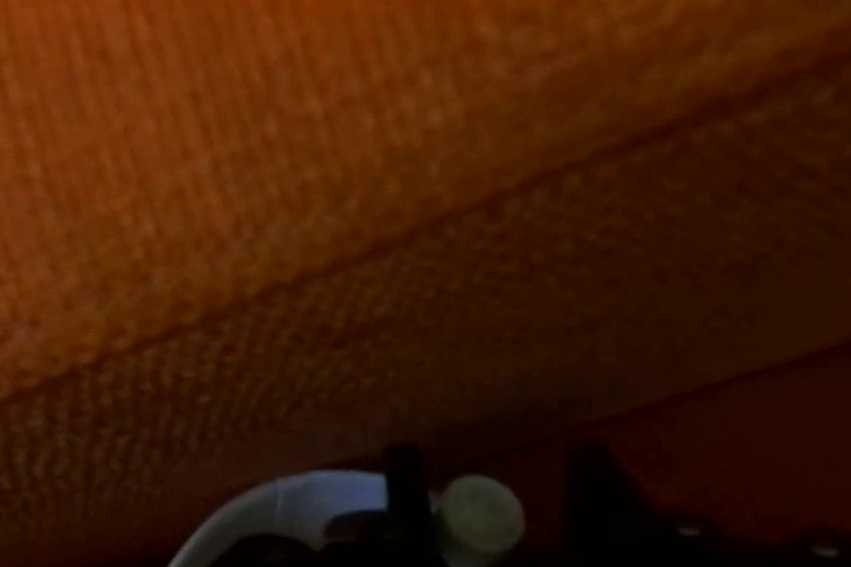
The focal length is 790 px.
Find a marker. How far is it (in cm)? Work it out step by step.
Pixel: (481, 514)
Endpoints: (457, 479), (497, 559)
Span in the image = √((497 - 457)² + (559 - 479)²) = 89 px
Actual span ≈ 1.8 cm
Distance from the camera = focal length · actual span / span in the image = 790 · 1.8 / 89 = 16.0 cm
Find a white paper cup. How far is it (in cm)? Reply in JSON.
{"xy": [296, 500], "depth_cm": 17.3}
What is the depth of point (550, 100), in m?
0.076
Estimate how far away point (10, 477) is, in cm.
11.9
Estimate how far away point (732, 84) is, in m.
0.075
